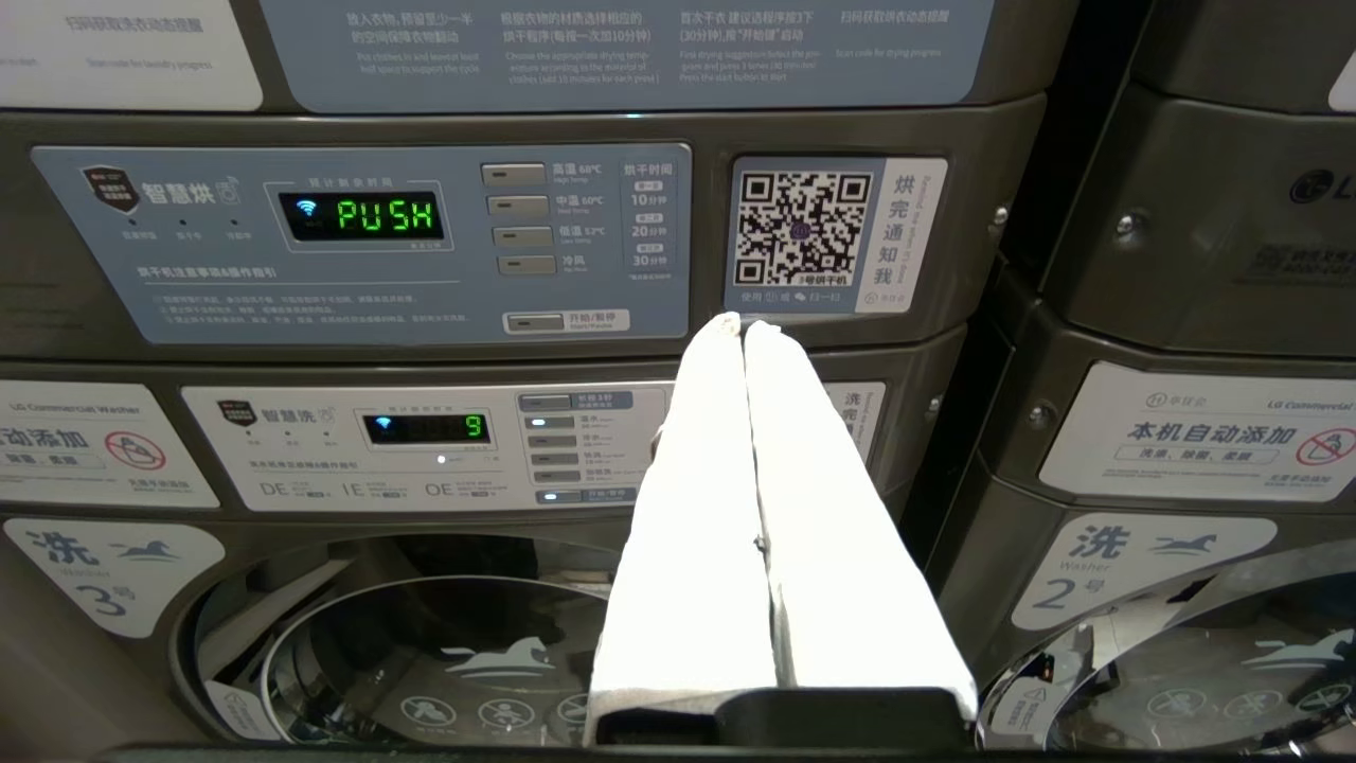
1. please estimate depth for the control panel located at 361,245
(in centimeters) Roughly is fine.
approximately 32 centimeters
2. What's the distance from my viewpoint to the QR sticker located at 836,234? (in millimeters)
approximately 343 millimeters
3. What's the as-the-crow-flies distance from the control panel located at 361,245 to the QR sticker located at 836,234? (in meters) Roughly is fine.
approximately 0.23 meters
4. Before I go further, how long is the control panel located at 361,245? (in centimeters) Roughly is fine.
approximately 29 centimeters
